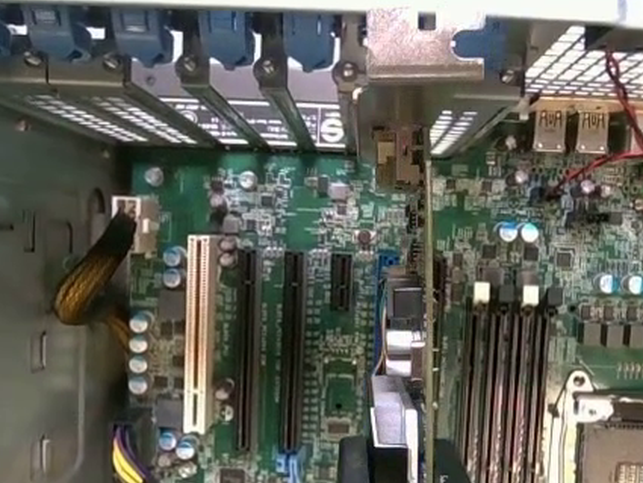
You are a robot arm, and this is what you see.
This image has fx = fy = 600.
How far from the camera would you say the motherboard seen at (x=624, y=217) is? -> 25.8 cm
I want to know how far the spot at pixel (x=545, y=370) is from the camera. -> 25.5 cm
What's the range from the camera to the spot at pixel (x=105, y=264)? -> 20.6 cm
What's the range from the camera to the spot at pixel (x=171, y=211)? -> 27.1 cm
At what distance from the camera does the spot at pixel (x=546, y=261) appear? -> 26.0 cm
